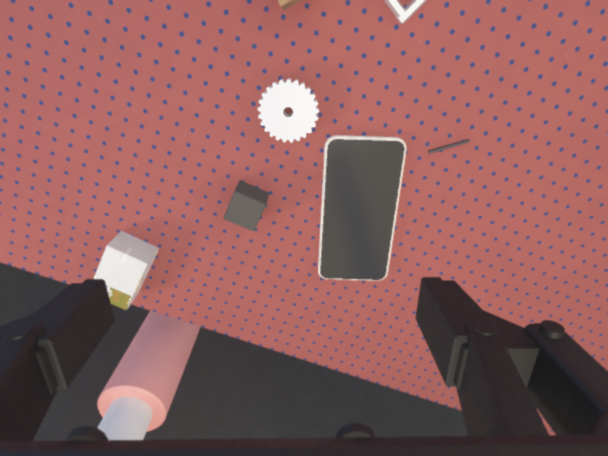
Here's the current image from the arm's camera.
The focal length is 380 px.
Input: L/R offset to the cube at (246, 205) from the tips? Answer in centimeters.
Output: left: 4.0 centimeters
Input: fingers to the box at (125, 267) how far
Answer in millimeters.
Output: 323 millimeters
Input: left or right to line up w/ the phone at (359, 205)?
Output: right
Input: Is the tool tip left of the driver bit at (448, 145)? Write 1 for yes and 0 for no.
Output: 1
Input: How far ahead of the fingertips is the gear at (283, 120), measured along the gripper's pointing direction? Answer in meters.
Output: 0.253 meters
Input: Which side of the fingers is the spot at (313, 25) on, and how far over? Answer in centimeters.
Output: right: 2.2 centimeters
